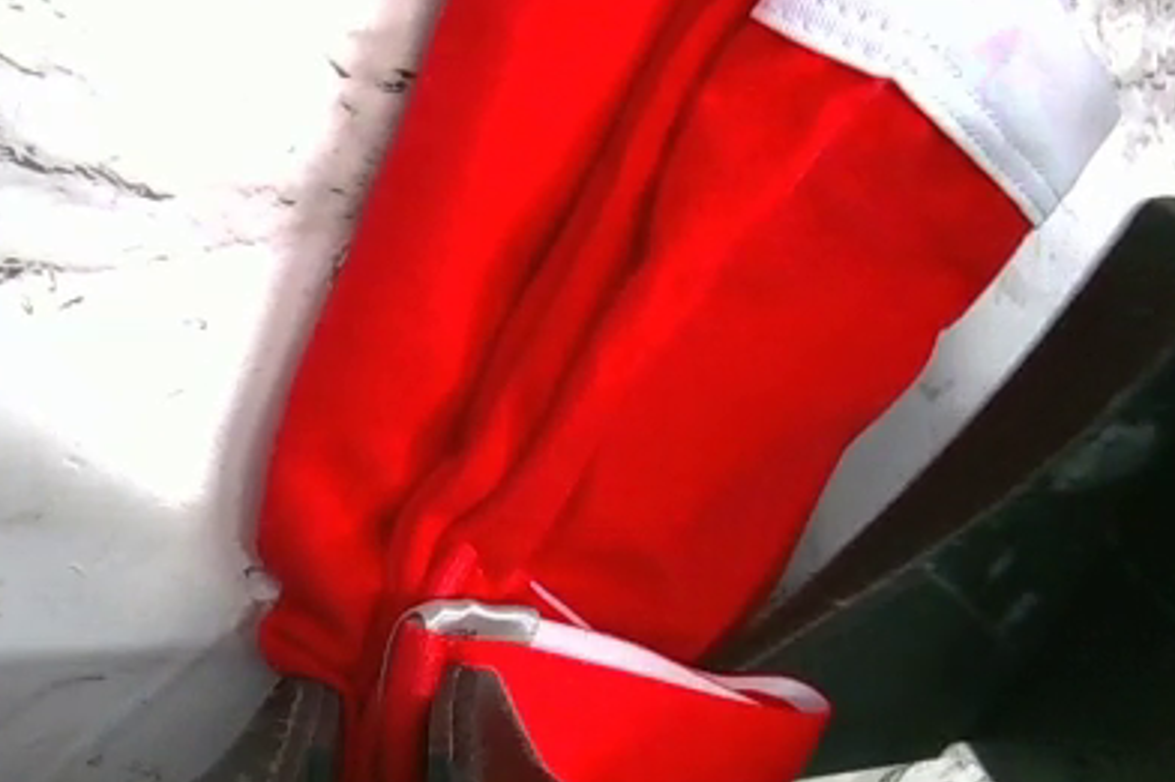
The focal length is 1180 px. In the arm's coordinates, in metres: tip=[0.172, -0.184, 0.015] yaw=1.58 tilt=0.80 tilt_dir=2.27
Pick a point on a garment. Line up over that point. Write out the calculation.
Garment: pixel (756, 91)
Going straight down, the gripper lands at: (343, 664)
Gap right in the picture ≈ 0.046 m
Gap up in the picture ≈ 0.072 m
Picture right, in the arm's axes = (cos(yaw), sin(yaw)) = (cos(1.58), sin(1.58)) = (-0.009, 1.000)
Picture up, in the arm's axes = (-sin(yaw), cos(yaw)) = (-1.000, -0.009)
Move = gap right × picture right + gap up × picture up = 0.046 × (-0.009, 1.000) + 0.072 × (-1.000, -0.009) = (-0.072, 0.045) m
New position = tip + move = (0.172, -0.184) + (-0.072, 0.045) = (0.100, -0.139) m
Distance to move = √((-0.072)² + 0.045²) = 0.085 m
Lined up before moving (within 0.02 m)? 0.085 ≥ 0.02, so no
